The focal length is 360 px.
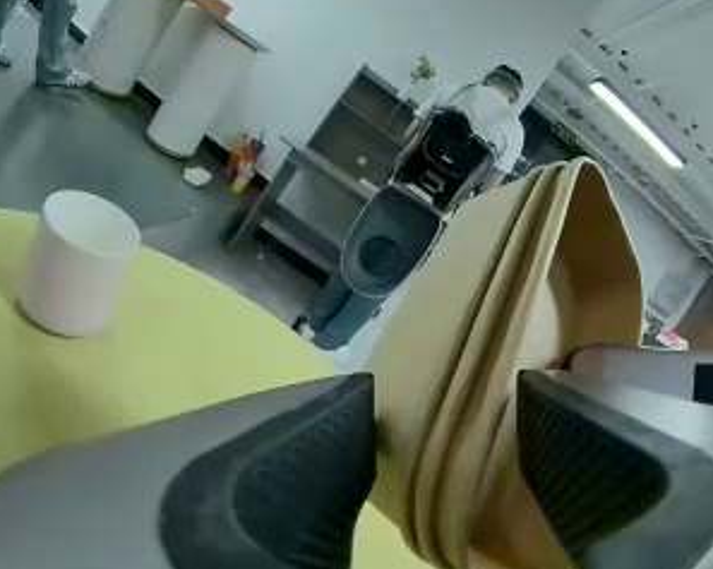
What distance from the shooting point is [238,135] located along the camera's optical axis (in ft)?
3.948

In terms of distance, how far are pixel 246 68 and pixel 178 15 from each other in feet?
1.240

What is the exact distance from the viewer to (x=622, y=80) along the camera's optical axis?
51.68 inches

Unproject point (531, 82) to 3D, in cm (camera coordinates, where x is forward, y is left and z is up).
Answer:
(105.4, -60.7, 71.0)

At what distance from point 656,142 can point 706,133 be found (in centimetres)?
38.1

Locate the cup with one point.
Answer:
[80,265]

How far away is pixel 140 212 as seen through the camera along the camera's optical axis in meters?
0.738

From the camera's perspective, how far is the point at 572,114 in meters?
1.838

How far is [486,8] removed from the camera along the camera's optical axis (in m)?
0.976

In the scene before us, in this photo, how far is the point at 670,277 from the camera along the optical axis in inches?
85.73

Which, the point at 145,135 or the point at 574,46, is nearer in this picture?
the point at 145,135

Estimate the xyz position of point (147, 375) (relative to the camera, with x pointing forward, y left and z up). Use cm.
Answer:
(19.4, 11.2, -5.1)

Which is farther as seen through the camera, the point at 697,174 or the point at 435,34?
the point at 697,174

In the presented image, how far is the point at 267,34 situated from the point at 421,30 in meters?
0.536

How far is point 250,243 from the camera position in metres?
1.274

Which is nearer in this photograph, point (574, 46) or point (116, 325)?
point (116, 325)

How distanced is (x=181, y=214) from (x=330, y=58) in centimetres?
71.7

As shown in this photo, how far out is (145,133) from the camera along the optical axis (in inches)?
40.08
